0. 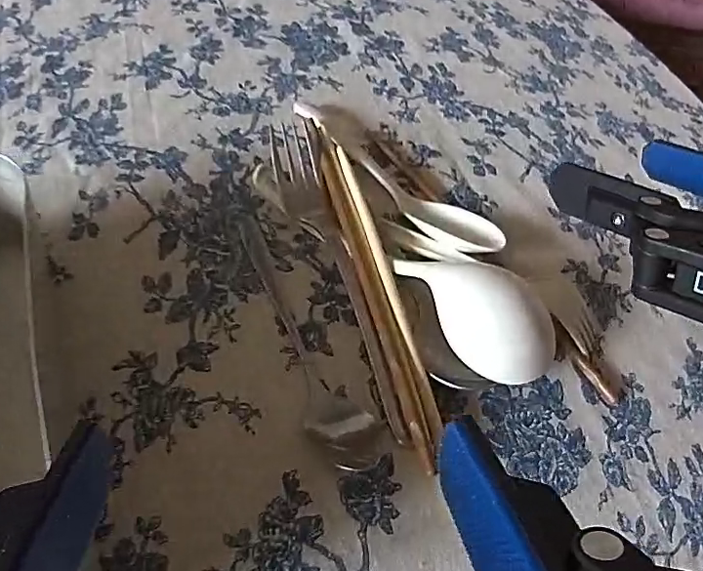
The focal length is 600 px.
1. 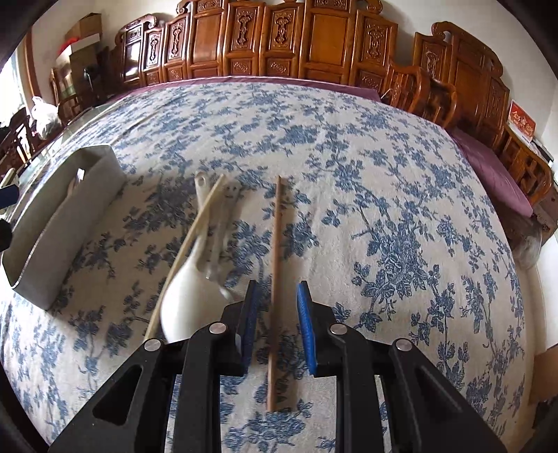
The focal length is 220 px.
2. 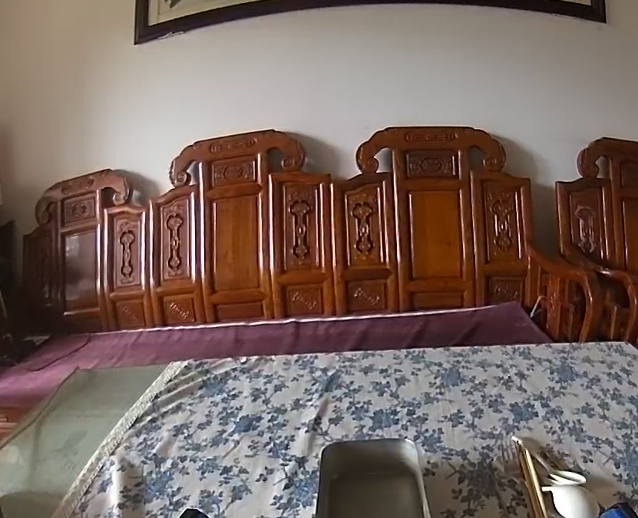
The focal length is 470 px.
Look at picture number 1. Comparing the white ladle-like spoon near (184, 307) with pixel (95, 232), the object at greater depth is pixel (95, 232).
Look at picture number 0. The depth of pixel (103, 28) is 39.4 centimetres.
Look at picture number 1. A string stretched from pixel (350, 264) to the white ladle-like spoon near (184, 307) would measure 12.5 centimetres.
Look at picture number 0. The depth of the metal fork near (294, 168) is 32.2 centimetres.
